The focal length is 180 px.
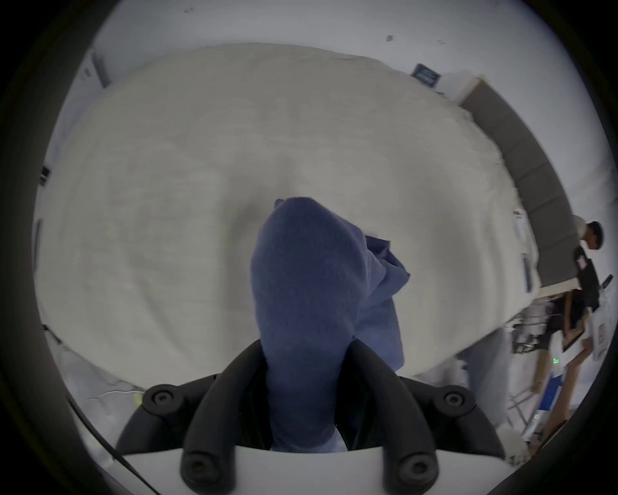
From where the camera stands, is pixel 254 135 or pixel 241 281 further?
pixel 254 135

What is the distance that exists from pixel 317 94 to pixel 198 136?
10.53 inches

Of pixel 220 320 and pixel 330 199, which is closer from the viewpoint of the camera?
pixel 220 320

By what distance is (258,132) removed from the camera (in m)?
0.25

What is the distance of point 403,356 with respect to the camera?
0.699ft

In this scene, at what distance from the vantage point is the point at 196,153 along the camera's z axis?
0.727 feet

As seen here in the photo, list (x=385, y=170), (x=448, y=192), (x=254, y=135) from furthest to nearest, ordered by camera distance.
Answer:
1. (x=448, y=192)
2. (x=385, y=170)
3. (x=254, y=135)

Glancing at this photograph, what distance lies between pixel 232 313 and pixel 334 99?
17.72 inches

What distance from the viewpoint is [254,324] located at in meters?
0.19

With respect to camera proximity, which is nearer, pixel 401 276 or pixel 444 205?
pixel 401 276

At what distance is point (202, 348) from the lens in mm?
166

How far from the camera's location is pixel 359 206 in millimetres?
252

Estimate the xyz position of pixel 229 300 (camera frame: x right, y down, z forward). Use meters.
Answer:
(-0.090, 0.058, 0.187)

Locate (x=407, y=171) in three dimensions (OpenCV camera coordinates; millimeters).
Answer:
(186, -146, 296)

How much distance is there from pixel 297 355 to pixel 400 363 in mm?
233

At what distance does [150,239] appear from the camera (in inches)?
7.14

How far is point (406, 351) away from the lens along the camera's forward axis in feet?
0.70

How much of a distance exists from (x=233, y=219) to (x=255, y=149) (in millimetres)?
117

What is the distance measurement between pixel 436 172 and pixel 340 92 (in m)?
0.30

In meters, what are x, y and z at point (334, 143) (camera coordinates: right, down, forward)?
(0.042, -0.177, 0.274)

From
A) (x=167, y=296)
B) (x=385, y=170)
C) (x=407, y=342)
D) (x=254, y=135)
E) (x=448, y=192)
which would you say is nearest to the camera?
(x=167, y=296)

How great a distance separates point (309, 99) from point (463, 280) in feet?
1.57

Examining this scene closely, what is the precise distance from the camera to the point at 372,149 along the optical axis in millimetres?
290
